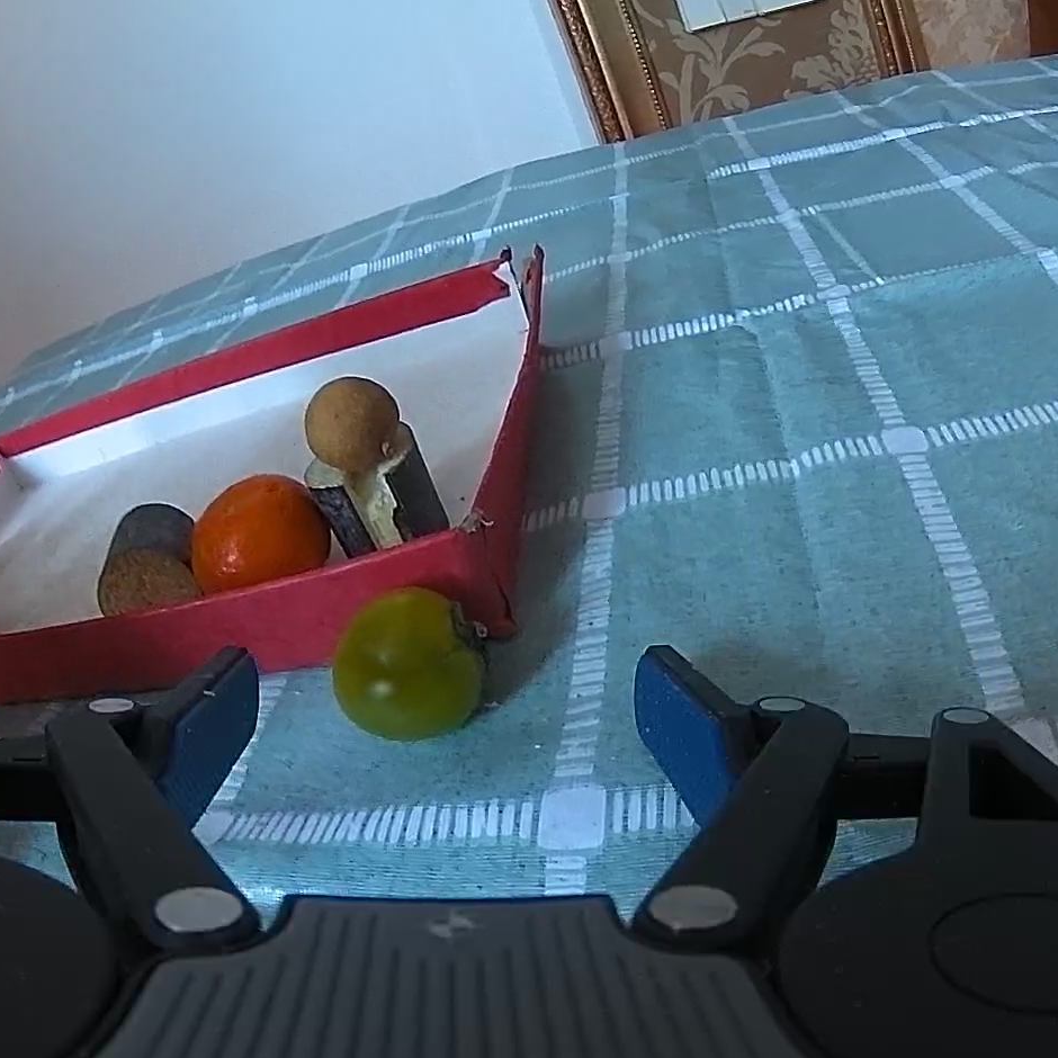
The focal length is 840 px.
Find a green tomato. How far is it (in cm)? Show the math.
Location: (409, 668)
Opposite edges: (333, 690), (477, 642)
Span in the image = sqrt((477 - 333)**2 + (690 - 642)**2) = 152 px
Actual span ~ 3.3 cm
Depth = focal length * actual span / span in the image = 840 * 3.3 / 152 = 18.2 cm
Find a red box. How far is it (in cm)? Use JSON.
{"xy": [453, 342], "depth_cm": 36.2}
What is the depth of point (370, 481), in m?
0.233
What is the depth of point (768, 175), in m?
0.440
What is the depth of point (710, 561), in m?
0.201
